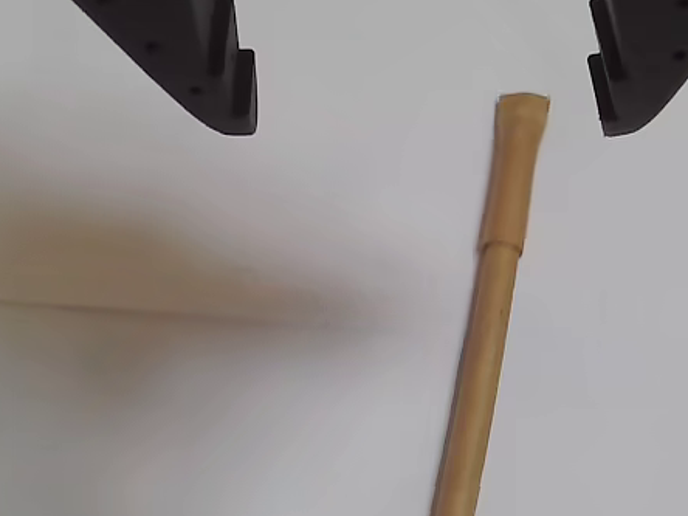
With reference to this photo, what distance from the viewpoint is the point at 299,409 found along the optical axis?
19.2 centimetres

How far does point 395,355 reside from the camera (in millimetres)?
198

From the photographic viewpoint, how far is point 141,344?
0.193 m

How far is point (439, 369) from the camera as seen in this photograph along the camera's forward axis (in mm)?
198

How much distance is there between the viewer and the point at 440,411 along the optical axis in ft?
0.638

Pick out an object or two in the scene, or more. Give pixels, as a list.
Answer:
- pen (481, 358)

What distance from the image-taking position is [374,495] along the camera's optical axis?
18.7cm

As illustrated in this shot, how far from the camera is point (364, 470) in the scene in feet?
0.619

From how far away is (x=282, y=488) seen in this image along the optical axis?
18.6 cm

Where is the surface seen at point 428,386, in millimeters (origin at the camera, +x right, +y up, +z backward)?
(44, -68, -196)

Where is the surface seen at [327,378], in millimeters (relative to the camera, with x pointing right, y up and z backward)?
(-8, -62, -195)
